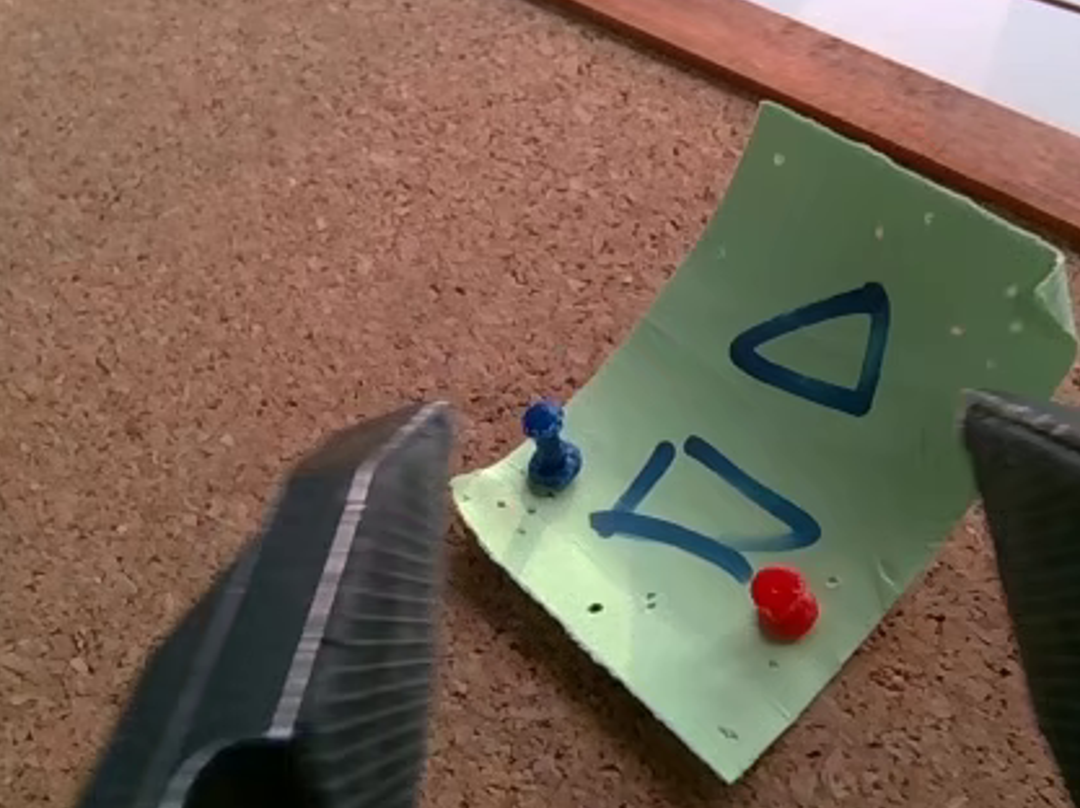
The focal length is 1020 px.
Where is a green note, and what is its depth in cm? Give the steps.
Pixel: (788, 426)
Edge pixels: (589, 650), (958, 196)
Apparent size = √((958 − 589)² + (650 − 196)²) = 585 px
Physical size ≈ 7.5 cm
Distance from the camera = focal length × physical size / apparent size = 1020 × 7.5 / 585 = 13.1 cm
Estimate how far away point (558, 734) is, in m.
0.125
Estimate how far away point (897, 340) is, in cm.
13.5
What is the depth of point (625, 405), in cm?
14.9
